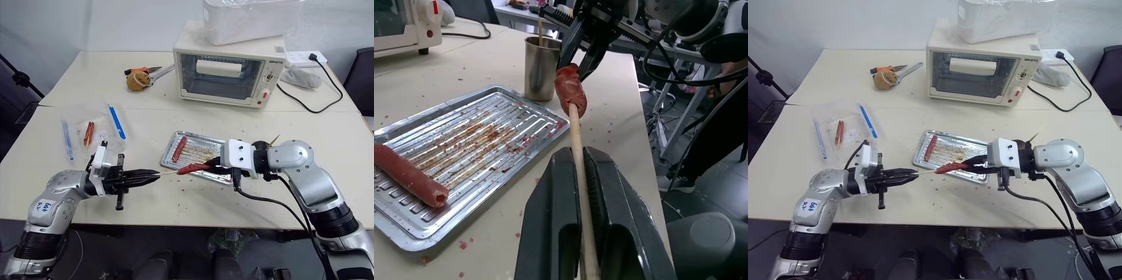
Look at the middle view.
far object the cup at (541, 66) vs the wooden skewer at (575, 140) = The cup
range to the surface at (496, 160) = 23.0 cm
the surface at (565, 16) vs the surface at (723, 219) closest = The surface at (565, 16)
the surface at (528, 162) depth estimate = 23.0 cm
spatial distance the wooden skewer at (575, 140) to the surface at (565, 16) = 20.2 cm
